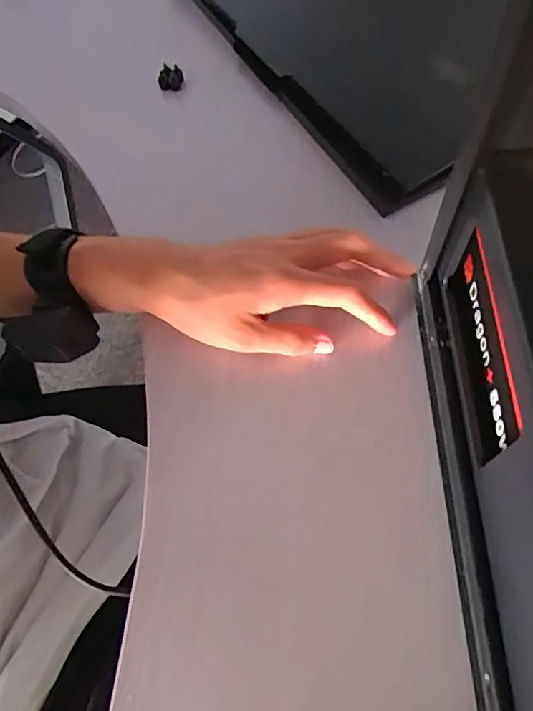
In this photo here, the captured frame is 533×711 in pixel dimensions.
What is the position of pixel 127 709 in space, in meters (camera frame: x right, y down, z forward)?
(-0.071, 0.180, 0.264)

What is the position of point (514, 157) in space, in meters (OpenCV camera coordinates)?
(0.118, -0.094, 0.246)

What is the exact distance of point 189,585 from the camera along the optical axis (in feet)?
0.98

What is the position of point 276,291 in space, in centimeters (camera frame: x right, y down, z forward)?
(0.6, -3.8, 30.6)

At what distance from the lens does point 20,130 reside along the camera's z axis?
0.92m

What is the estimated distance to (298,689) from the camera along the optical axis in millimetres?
275

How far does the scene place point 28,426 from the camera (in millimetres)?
500

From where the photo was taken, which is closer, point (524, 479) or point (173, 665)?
point (524, 479)

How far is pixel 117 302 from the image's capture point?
33.3 centimetres

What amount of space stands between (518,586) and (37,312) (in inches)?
12.56

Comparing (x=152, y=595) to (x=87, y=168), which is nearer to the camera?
(x=152, y=595)

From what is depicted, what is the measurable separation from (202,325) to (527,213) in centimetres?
18.8

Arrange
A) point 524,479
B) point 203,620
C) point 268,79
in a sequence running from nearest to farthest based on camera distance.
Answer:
point 524,479 → point 203,620 → point 268,79

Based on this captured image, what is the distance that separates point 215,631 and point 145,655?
39 millimetres

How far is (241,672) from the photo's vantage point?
27.9 cm

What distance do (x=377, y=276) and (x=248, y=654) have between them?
24.4 centimetres

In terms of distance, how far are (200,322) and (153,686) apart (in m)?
0.20

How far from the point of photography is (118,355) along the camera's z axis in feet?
3.81

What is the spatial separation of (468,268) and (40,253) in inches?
10.87

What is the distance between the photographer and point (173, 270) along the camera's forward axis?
1.036 ft

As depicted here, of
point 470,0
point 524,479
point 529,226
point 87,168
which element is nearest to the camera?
point 524,479

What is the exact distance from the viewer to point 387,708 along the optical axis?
0.27 meters

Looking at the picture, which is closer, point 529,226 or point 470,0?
point 529,226
